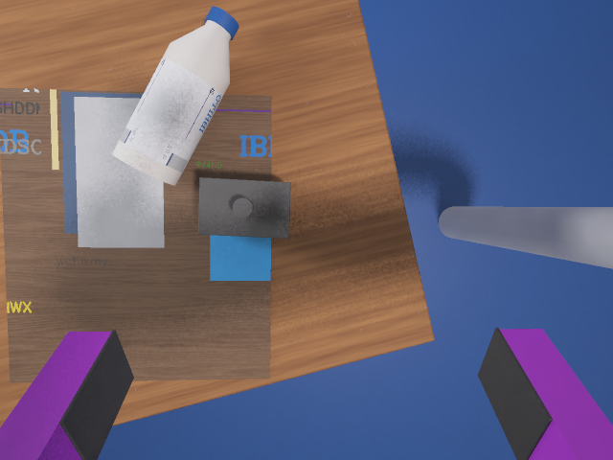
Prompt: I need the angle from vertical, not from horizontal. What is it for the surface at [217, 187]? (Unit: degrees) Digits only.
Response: 90

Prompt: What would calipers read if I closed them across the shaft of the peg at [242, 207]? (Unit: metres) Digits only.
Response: 0.017

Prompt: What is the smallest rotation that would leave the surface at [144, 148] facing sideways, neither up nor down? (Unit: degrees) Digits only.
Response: 87

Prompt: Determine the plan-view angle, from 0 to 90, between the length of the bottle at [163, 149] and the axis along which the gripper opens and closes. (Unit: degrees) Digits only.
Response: 61

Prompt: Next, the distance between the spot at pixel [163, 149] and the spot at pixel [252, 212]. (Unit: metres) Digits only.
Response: 0.102

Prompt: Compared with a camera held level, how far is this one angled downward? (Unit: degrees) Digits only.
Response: 85

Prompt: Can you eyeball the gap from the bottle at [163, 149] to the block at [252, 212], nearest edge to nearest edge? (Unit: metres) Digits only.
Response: 0.026

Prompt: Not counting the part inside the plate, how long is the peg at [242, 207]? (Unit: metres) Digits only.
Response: 0.020

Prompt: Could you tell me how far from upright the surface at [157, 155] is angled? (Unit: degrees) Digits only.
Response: 63

